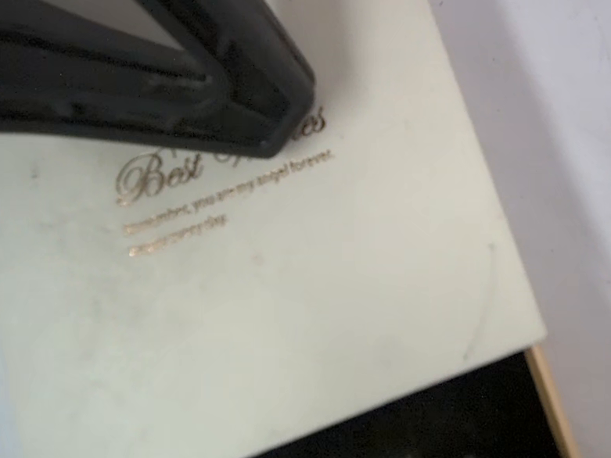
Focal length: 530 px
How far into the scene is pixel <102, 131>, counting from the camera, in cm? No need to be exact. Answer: Approx. 9 centimetres
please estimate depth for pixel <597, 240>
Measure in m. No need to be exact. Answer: Approx. 0.11 metres
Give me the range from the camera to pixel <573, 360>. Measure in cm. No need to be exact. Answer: Approx. 11 centimetres
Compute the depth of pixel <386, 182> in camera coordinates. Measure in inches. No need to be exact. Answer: Approx. 4 inches
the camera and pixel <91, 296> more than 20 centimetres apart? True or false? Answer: False
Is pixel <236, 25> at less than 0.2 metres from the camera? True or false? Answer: True
